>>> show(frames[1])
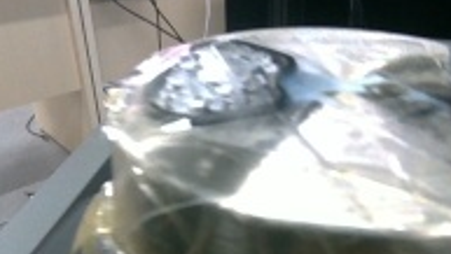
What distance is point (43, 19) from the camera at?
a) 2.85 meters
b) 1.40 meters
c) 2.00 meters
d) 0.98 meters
b) 1.40 meters
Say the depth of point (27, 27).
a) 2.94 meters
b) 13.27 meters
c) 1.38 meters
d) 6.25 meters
c) 1.38 meters
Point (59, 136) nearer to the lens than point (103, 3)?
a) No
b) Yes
a) No
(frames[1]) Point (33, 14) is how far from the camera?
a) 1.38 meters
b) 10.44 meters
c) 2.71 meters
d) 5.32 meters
a) 1.38 meters
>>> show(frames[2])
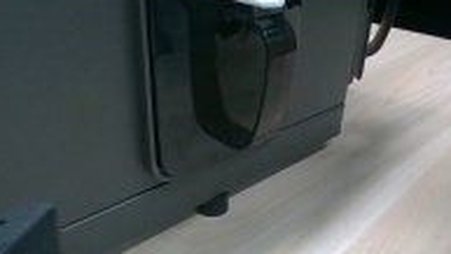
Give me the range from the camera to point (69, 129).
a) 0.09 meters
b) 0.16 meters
b) 0.16 meters
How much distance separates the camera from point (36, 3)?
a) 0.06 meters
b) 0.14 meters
b) 0.14 meters
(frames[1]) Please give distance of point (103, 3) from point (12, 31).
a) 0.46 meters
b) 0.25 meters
b) 0.25 meters
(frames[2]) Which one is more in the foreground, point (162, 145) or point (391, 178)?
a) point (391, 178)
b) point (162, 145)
b) point (162, 145)
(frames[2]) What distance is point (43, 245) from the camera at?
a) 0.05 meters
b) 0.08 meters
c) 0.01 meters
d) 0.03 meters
b) 0.08 meters
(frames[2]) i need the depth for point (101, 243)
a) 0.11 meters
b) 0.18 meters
b) 0.18 meters
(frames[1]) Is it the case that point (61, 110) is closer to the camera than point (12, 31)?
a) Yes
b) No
b) No
